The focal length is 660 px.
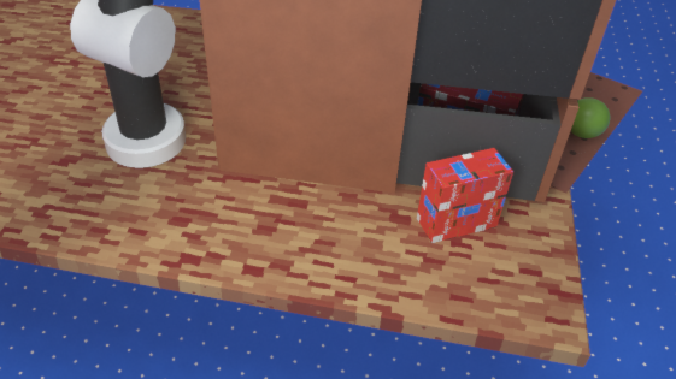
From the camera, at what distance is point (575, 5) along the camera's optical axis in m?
0.700

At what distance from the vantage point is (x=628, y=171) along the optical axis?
1961 mm

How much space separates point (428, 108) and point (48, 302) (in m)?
1.146

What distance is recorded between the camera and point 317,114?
831 mm

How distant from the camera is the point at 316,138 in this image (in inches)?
33.86

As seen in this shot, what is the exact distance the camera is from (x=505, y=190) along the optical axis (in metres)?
0.827

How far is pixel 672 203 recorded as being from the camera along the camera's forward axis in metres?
1.877

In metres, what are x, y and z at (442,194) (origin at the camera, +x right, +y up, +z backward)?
(0.121, -0.005, -0.789)

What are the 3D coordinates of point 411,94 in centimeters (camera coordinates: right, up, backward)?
(11.4, 15.0, -105.1)

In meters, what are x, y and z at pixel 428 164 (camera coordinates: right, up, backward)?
(0.107, 0.031, -0.808)

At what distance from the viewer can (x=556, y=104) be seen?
837mm

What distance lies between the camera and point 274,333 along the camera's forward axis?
60.02 inches

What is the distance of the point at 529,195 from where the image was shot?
0.895 m
